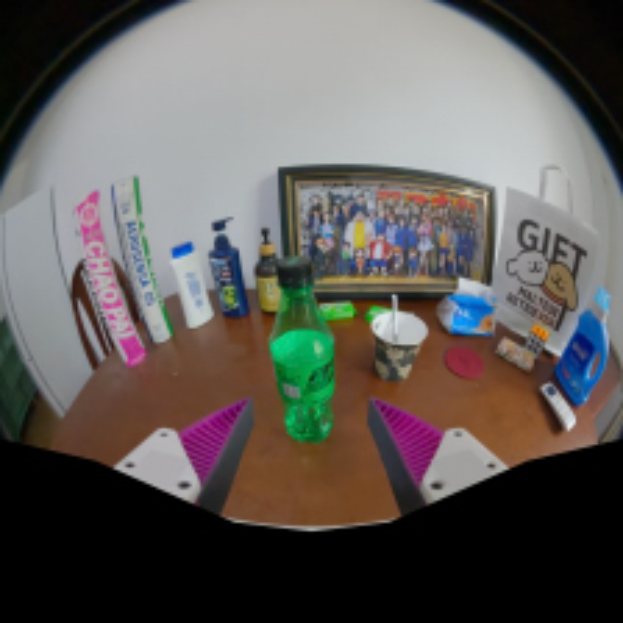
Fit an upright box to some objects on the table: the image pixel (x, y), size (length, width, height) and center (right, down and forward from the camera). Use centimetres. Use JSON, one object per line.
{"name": "green plastic bottle", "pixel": [301, 343], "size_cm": [5.7, 3.4, 24.6], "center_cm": [-0.6, 7.3, 24.8]}

